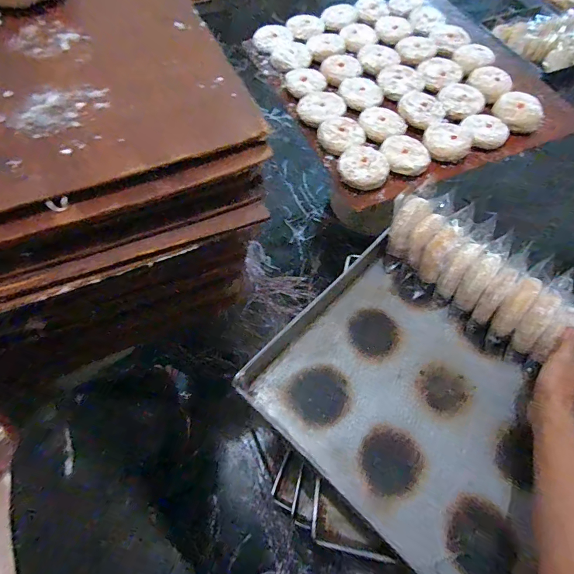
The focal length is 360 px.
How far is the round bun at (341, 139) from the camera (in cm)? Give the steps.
Opposite edges: (320, 144), (359, 124)
Physical size ~ 8.5 cm
Size in the image = sqrt((359 - 320)**2 + (144 - 124)**2) = 44 px
Depth = focal length * physical size / size in the image = 360 * 8.5 / 44 = 69.5 cm
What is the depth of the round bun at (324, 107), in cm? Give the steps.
Opposite edges: (299, 119), (342, 98)
Physical size ~ 9.8 cm
Size in the image = sqrt((342 - 299)**2 + (119 - 98)**2) = 48 px
Depth = focal length * physical size / size in the image = 360 * 9.8 / 48 = 73.5 cm
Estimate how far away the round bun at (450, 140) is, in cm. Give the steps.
Opposite edges: (422, 142), (472, 142)
Physical size ~ 9.6 cm
Size in the image = 472 - 422 = 50 px
Depth = focal length * physical size / size in the image = 360 * 9.6 / 50 = 69.1 cm
